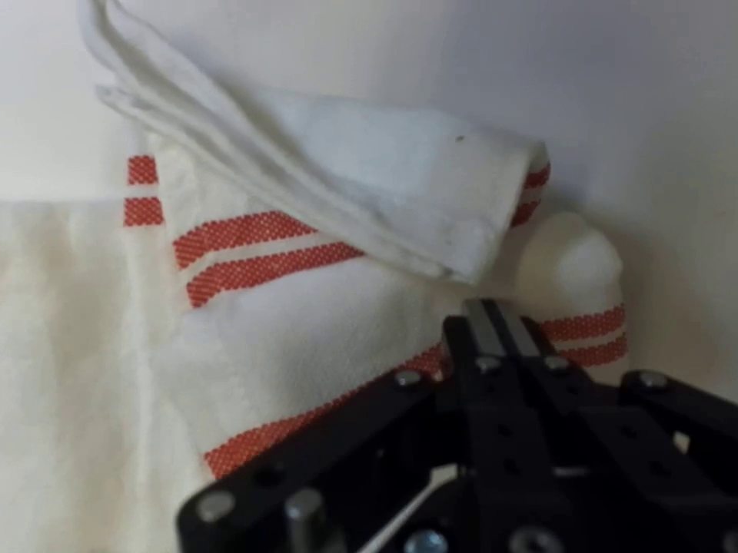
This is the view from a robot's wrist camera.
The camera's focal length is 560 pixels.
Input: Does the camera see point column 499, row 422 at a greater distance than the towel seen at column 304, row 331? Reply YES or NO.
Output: NO.
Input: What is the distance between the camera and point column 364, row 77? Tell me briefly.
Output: 19.5 centimetres, roughly.
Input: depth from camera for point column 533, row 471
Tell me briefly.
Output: Around 8.7 centimetres.
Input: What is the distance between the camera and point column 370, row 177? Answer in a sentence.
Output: It's 17.2 centimetres away.
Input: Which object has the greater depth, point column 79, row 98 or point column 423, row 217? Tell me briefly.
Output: point column 79, row 98
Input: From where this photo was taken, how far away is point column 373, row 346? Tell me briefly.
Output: Roughly 17.3 centimetres from the viewpoint.
